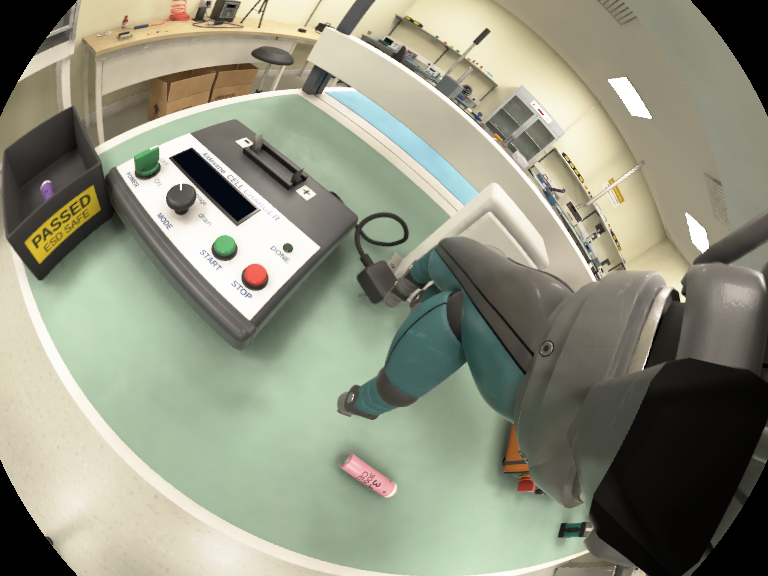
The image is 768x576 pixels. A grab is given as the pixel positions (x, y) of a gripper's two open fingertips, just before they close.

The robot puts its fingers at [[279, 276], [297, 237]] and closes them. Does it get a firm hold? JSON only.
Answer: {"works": false, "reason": "misses"}

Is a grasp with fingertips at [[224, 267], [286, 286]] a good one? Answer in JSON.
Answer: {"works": true}

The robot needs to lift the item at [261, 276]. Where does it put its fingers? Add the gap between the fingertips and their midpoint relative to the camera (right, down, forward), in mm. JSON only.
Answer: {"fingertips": [[232, 271], [277, 285]], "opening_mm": 39, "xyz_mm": [-101, -8, 181]}

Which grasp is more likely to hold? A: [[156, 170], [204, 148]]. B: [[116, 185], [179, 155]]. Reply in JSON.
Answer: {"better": "B", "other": "finger_hits_object"}

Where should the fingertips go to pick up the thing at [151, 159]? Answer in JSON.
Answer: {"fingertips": [[121, 181], [171, 154]]}

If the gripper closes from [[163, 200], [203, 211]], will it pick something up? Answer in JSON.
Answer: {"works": true}

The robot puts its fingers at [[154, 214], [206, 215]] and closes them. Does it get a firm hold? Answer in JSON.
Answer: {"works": true}

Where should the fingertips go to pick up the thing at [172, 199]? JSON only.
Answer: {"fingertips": [[155, 211], [206, 204]]}

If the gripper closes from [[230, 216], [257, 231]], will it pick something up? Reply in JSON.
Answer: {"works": false, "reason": "misses"}

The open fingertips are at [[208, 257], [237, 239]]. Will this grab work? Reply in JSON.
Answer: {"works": true}

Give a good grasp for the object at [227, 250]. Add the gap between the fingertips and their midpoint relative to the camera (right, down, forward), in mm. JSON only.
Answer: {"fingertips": [[201, 247], [247, 251]], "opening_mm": 40, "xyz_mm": [-129, -31, 175]}

